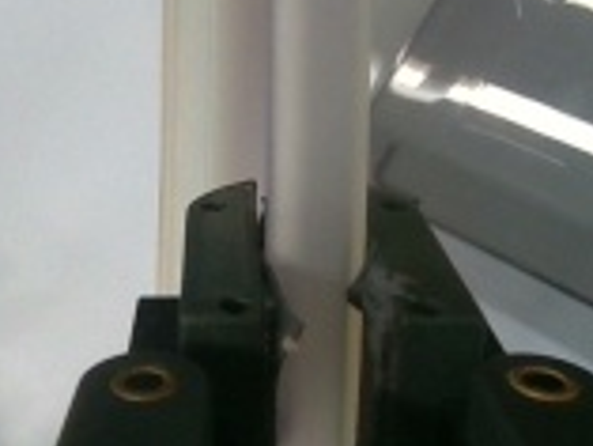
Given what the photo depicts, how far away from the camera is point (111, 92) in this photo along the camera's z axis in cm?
39.2

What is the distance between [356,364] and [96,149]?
31.6 centimetres

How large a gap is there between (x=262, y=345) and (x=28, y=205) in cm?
33.5

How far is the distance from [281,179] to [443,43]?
0.882ft

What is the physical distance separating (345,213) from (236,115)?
9.4 cm

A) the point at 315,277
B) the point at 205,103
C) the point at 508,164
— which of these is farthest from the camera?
the point at 508,164

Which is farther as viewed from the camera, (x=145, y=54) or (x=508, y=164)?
(x=145, y=54)

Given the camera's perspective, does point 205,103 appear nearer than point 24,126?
Yes

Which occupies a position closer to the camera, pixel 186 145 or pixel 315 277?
pixel 315 277

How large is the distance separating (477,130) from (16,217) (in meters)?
0.218

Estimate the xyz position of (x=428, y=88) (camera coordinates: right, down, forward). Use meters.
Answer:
(0.052, -0.054, 0.336)

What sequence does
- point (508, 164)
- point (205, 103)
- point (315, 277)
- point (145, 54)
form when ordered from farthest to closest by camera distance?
point (145, 54) → point (508, 164) → point (205, 103) → point (315, 277)

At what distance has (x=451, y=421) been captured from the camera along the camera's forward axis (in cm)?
8.1

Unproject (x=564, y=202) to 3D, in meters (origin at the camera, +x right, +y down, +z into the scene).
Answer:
(0.095, -0.008, 0.304)

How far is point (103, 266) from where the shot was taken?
0.363 m

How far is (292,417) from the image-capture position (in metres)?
0.089

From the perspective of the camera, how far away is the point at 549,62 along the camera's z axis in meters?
0.322

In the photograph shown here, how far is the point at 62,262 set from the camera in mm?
371

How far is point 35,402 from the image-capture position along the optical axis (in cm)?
35.3

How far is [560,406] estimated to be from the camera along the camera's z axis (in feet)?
0.235

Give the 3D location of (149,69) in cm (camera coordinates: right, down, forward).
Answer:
(-7.1, -7.3, 38.8)

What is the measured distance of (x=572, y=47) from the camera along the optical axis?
1.052 feet
